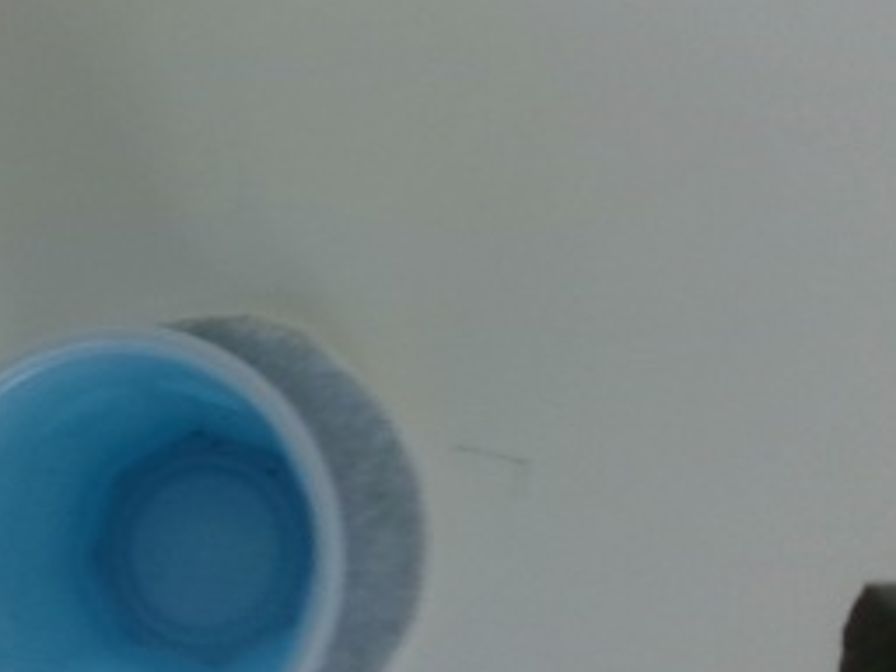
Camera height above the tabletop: 30.8 centimetres.
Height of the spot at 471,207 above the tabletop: 0.0 centimetres.
